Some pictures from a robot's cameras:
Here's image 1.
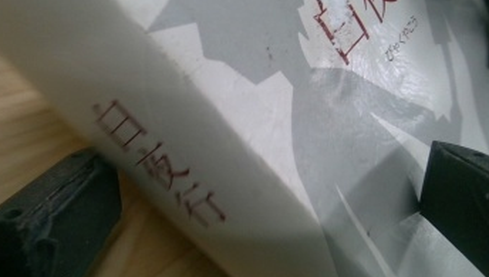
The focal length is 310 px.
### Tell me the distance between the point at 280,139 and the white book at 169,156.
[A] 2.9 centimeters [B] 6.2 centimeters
[A] 2.9 centimeters

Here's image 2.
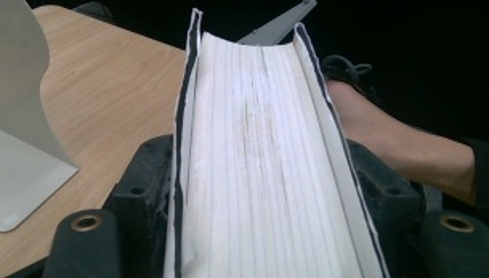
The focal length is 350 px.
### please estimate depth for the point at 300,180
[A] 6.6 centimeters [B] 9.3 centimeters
[B] 9.3 centimeters

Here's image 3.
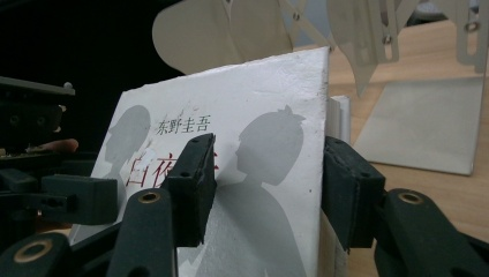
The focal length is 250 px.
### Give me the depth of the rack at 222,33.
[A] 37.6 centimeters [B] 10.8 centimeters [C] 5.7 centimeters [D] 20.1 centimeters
[A] 37.6 centimeters

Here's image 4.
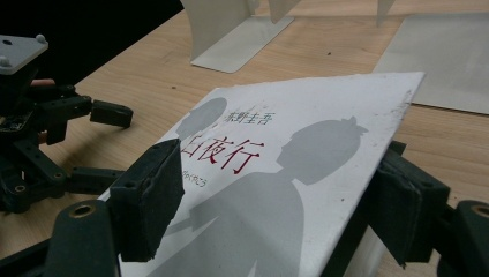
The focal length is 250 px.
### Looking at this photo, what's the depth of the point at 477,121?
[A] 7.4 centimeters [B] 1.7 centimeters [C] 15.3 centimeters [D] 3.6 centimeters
[C] 15.3 centimeters

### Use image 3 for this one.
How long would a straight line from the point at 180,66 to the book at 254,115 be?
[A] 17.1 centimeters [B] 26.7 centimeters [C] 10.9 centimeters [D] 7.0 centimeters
[B] 26.7 centimeters

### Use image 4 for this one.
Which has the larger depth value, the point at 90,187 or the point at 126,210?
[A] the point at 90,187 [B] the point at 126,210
[A] the point at 90,187

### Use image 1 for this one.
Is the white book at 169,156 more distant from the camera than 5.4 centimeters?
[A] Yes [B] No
[A] Yes

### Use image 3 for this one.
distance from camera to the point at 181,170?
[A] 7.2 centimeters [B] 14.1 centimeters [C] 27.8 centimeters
[A] 7.2 centimeters

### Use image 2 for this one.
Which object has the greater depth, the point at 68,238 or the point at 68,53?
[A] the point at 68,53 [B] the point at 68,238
[A] the point at 68,53

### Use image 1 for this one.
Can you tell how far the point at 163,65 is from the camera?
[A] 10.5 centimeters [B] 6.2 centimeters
[B] 6.2 centimeters

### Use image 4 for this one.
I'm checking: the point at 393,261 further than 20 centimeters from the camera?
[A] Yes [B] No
[B] No

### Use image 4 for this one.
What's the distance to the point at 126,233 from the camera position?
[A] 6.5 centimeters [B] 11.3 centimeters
[A] 6.5 centimeters

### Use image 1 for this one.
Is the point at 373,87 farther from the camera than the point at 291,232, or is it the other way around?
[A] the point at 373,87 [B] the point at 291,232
[A] the point at 373,87

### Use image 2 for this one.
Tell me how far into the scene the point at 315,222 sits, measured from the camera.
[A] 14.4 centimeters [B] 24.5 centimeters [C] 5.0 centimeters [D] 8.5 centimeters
[D] 8.5 centimeters

